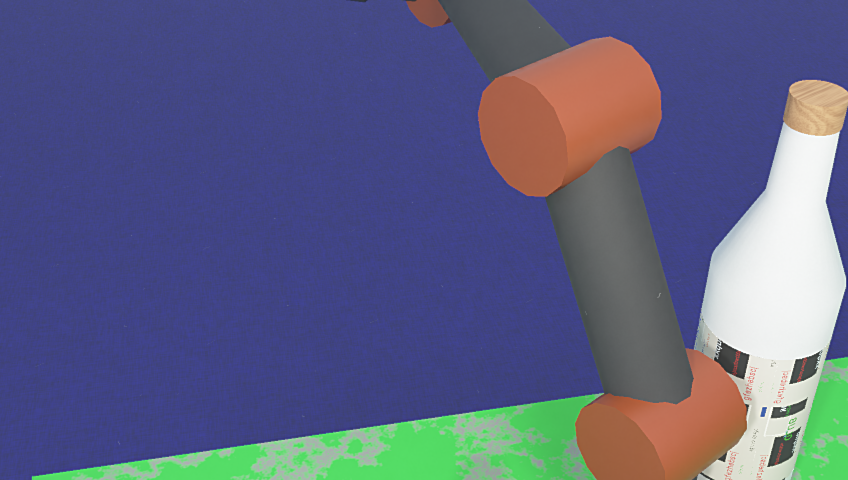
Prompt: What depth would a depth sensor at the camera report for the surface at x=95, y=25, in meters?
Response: Approx. 3.03 meters.

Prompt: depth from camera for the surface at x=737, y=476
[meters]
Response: Approx. 0.66 meters.

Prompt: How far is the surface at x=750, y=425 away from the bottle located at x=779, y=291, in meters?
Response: Approx. 0.10 meters.

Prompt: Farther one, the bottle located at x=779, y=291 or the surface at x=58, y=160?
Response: The surface at x=58, y=160.

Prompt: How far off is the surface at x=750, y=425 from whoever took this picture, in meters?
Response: Approx. 0.63 meters.

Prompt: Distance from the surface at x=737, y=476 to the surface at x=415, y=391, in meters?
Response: Approx. 1.15 meters.

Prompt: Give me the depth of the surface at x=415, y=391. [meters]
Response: Approx. 1.78 meters.

